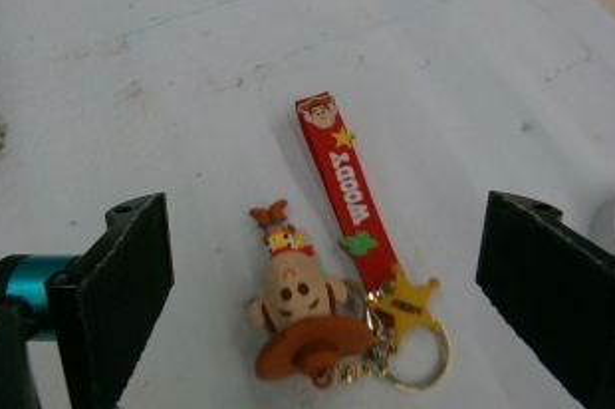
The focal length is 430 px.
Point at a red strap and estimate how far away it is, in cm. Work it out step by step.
Pixel: (366, 243)
Edge pixels: (314, 96), (380, 285)
Span in pixels = sqrt((380 - 314)^2 + (285 - 96)^2) = 200 px
Real span ≈ 8.8 cm
Distance = focal length * real span / span in pixels = 430 * 8.8 / 200 = 18.9 cm
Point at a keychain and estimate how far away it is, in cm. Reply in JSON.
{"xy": [318, 336], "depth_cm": 14.1}
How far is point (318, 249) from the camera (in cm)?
18.1
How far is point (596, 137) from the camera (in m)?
0.202
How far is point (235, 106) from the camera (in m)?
0.217
